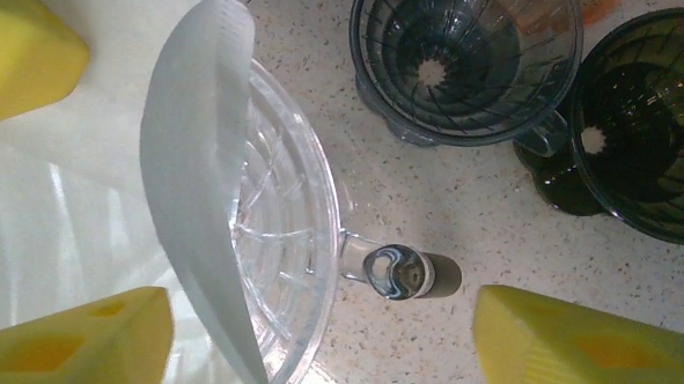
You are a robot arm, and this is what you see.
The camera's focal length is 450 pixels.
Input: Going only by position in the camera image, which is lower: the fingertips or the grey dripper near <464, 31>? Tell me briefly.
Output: In the camera image, the fingertips appear lower than the grey dripper near <464, 31>.
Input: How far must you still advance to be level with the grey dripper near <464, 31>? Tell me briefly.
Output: To be level with the grey dripper near <464, 31>, the gripper must still advance 7.5 in.
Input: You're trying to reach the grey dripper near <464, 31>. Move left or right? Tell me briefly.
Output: Compared with the jaws, the grey dripper near <464, 31> is off to the right.
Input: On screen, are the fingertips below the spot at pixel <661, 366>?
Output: No.
